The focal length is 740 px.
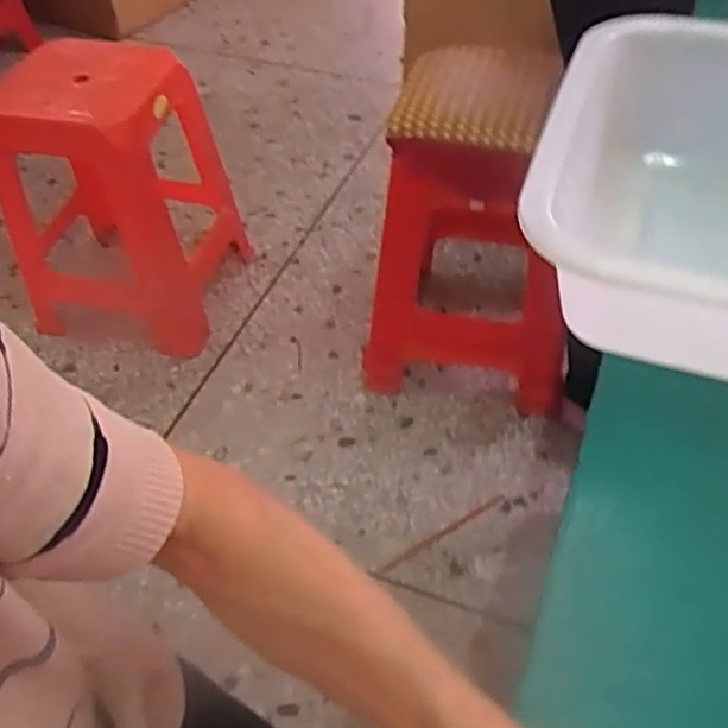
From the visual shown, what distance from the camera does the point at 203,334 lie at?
1.527 meters

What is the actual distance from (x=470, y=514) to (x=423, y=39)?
0.837 metres

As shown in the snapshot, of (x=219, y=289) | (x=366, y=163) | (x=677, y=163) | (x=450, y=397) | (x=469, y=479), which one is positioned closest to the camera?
(x=677, y=163)

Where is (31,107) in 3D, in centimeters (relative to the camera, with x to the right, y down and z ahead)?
(-56.6, -43.6, 128.4)

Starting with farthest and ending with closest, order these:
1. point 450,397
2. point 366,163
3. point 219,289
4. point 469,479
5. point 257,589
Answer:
1. point 366,163
2. point 219,289
3. point 450,397
4. point 469,479
5. point 257,589

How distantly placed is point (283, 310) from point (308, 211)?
1.178 ft

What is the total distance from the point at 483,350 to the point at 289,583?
3.569 ft

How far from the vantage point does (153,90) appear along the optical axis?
4.301ft

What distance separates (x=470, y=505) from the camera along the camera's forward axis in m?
1.278

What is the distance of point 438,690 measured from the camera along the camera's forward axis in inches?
10.90

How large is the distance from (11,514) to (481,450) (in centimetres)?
115.5

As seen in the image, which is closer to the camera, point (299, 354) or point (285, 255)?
point (299, 354)

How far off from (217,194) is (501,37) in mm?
720

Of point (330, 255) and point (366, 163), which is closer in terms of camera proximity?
point (330, 255)

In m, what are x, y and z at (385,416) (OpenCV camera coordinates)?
(0.042, 0.102, 1.431)

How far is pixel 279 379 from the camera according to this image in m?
1.488

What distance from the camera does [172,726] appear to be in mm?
430

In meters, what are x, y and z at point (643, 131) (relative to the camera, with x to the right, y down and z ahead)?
(0.206, -0.172, 0.549)

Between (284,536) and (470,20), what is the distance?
1.190 metres

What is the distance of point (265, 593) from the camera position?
0.335m

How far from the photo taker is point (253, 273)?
67.45 inches

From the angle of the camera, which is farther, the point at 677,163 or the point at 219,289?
the point at 219,289

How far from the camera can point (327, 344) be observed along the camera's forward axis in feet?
5.058
